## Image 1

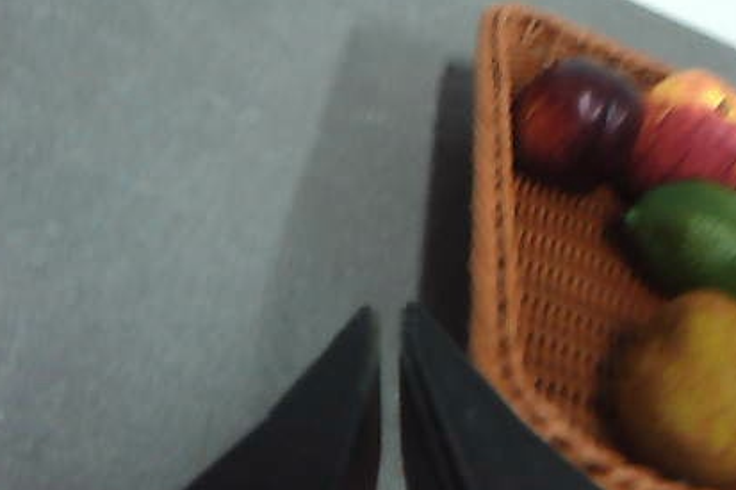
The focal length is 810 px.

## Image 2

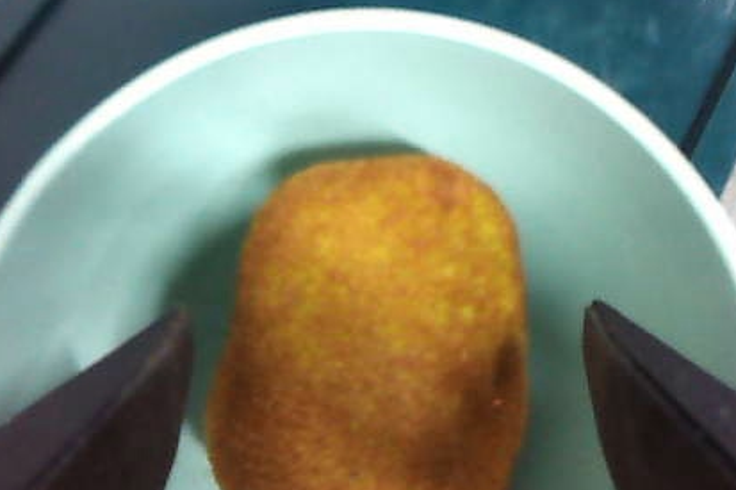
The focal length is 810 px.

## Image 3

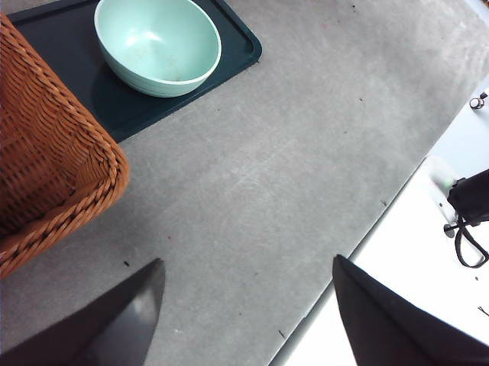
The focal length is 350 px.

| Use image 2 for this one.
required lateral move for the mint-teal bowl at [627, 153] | right |
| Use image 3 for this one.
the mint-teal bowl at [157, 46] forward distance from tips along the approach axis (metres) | 0.32 |
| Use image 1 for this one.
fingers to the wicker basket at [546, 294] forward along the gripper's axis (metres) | 0.19 |
